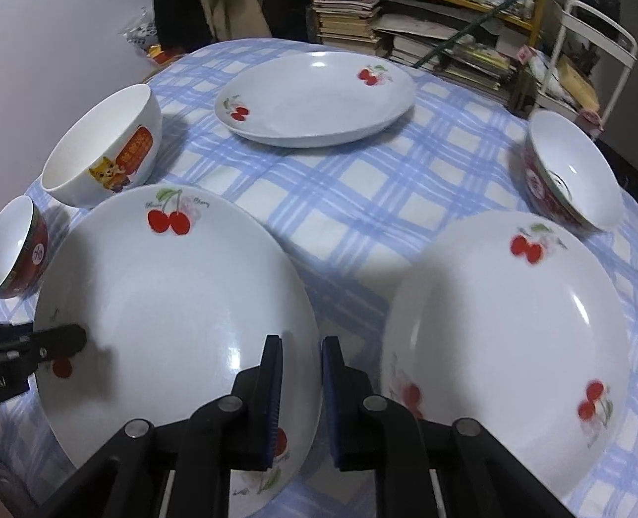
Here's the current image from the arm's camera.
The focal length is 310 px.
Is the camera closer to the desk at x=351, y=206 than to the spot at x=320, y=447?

Nope.

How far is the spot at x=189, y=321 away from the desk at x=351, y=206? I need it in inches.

5.2 inches.

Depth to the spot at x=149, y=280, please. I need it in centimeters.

16.2 centimeters.

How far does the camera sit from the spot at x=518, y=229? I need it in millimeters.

172 millimeters.

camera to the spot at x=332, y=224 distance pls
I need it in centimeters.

20.6 centimeters.

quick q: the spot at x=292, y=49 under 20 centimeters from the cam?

Nope.

